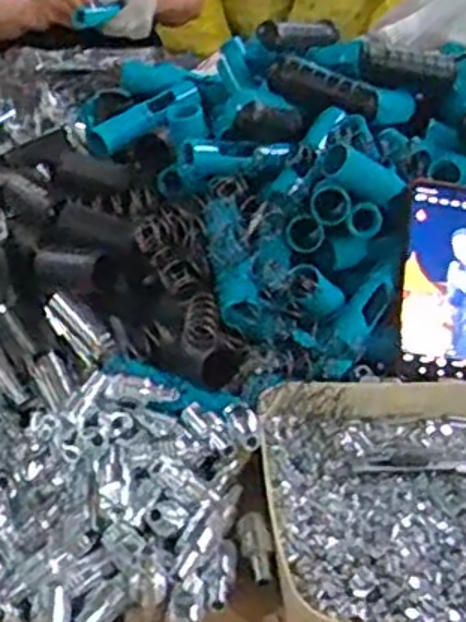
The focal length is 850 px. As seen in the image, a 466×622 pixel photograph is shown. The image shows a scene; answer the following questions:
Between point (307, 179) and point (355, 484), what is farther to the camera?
point (307, 179)

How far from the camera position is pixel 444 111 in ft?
2.594

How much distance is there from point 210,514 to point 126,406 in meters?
0.108

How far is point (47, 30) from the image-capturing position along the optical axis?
1403mm

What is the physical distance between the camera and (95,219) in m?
0.720

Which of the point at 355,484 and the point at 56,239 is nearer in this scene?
the point at 355,484

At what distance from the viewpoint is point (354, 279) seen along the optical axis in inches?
27.73

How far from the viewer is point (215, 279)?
665 mm

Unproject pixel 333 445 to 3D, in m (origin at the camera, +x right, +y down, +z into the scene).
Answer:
(0.073, 0.099, 0.619)

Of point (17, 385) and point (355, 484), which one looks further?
point (17, 385)

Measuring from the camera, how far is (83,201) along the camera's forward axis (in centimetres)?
72.9

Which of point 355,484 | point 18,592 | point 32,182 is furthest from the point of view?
point 32,182

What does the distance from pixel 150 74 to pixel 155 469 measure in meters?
0.467

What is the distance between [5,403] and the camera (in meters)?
0.648

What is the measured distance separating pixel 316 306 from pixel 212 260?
97 mm

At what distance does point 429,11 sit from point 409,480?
124.3 cm

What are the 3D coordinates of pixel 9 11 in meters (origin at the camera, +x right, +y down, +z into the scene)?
(-0.359, -0.484, 1.421)

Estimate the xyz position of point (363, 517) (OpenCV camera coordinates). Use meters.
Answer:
(0.084, 0.133, 0.541)

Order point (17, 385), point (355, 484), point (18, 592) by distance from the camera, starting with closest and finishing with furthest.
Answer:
1. point (18, 592)
2. point (355, 484)
3. point (17, 385)

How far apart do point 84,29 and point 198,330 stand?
0.882 meters

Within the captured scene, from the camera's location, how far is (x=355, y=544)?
50.8cm

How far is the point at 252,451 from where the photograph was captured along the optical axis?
1.852ft

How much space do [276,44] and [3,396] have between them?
39.8 centimetres
